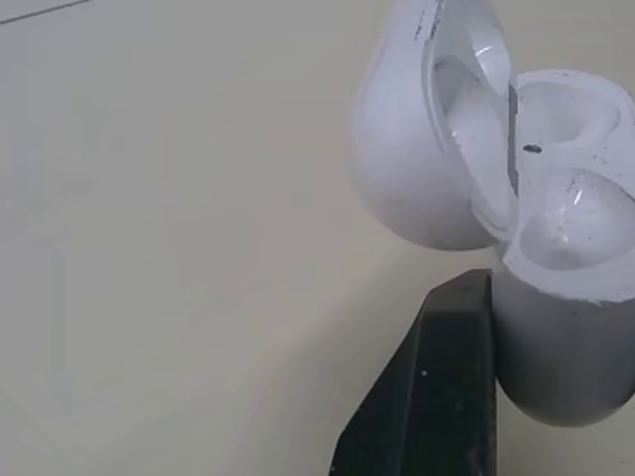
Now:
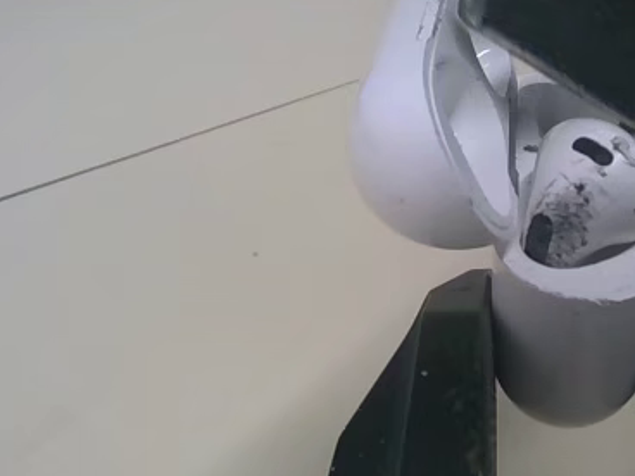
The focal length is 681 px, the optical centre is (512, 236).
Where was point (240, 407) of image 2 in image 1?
[200, 199]
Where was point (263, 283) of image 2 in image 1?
[224, 104]
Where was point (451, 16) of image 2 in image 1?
moved
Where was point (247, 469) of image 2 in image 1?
[206, 245]
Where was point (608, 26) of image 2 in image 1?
moved
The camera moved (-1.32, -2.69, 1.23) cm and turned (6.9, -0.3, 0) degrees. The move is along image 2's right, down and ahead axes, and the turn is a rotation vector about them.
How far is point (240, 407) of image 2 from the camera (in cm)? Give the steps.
Same point in image 1: (200, 199)
Lens distortion: small
With the camera's turn undone = (200, 199) rotated by (-6.9, 0.3, 0) degrees = (204, 281)
Shift in y = 281 - 407 = -126 px
Pixels from centre = 281 - 236 = 45 px
Depth = (focal length * move down - pixels from centre * move ahead) / shift = (681 * (-2.69) - 45 * 1.23) / (-126) = (-1831.89 - 55.35) / (-126) = -1887.24 / (-126) = 15.0 cm
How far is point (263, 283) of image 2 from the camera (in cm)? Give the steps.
Same point in image 1: (224, 104)
Lens distortion: small
With the camera's turn undone = (224, 104) rotated by (-6.9, 0.3, 0) degrees = (233, 188)
Shift in y = 188 - 283 = -95 px
Pixels from centre = 188 - 236 = -48 px
Depth = (focal length * move down - pixels from centre * move ahead) / shift = (681 * (-2.69) - (-48) * 1.23) / (-95) = (-1831.89 - (-59.04)) / (-95) = -1772.85 / (-95) = 18.7 cm
